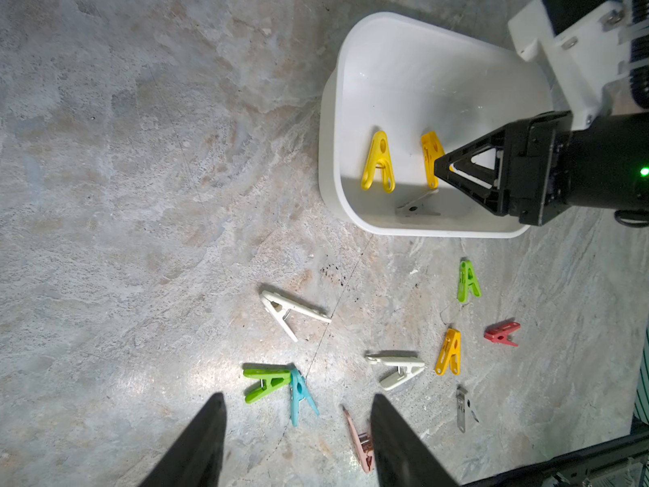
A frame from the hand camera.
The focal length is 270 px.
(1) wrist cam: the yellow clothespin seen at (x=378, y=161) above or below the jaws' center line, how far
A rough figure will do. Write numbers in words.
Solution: up: thirty-six millimetres
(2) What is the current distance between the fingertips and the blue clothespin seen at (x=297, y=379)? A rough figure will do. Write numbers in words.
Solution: two hundred millimetres
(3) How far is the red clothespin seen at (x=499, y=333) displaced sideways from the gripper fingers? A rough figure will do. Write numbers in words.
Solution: right: two hundred sixty-eight millimetres
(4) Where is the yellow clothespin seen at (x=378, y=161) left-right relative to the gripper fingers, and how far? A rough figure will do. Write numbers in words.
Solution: right: eighty-three millimetres
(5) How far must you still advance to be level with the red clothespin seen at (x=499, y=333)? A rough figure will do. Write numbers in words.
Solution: two hundred thirteen millimetres
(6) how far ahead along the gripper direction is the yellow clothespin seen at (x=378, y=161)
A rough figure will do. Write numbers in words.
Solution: two hundred thirty-one millimetres
